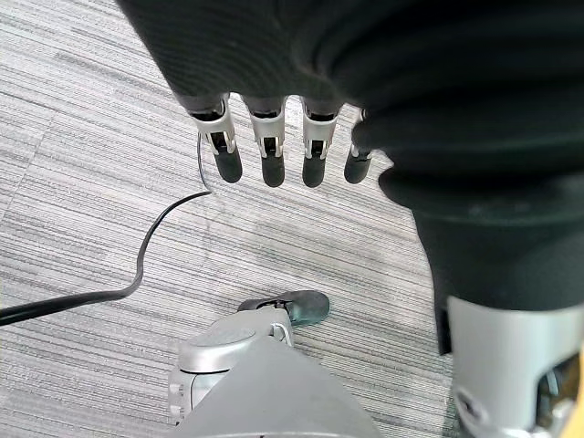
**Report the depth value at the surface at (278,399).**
Approx. 10.6cm.

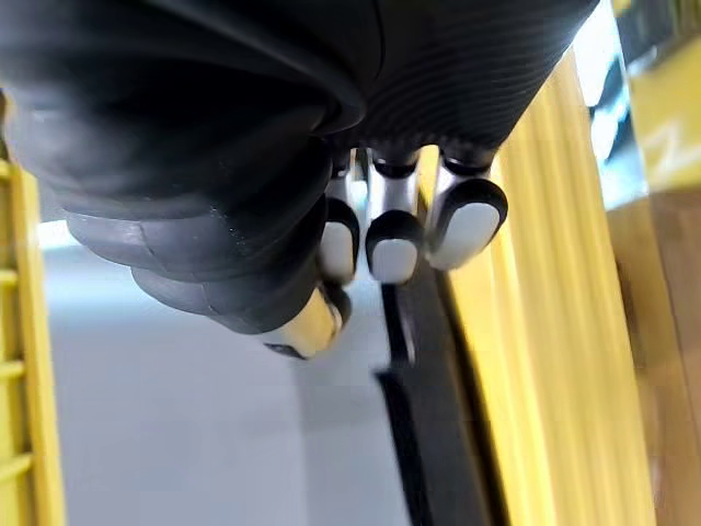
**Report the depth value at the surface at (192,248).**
Approx. 5.5cm.

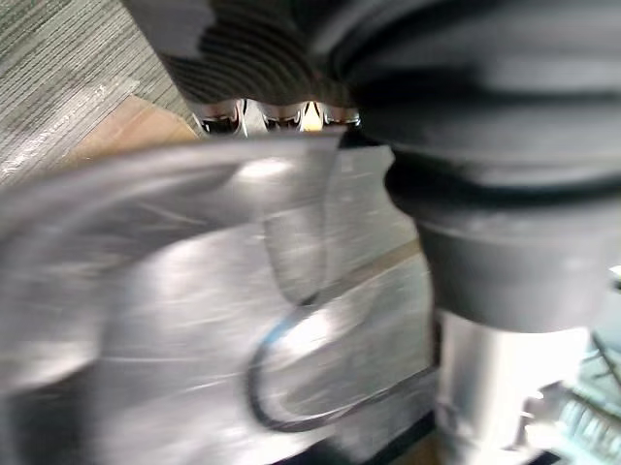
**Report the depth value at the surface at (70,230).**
Approx. 8.7cm.

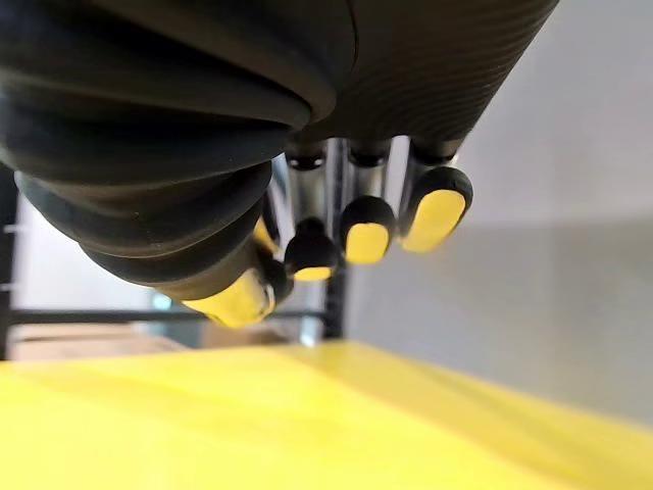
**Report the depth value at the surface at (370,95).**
Approx. 7.5cm.

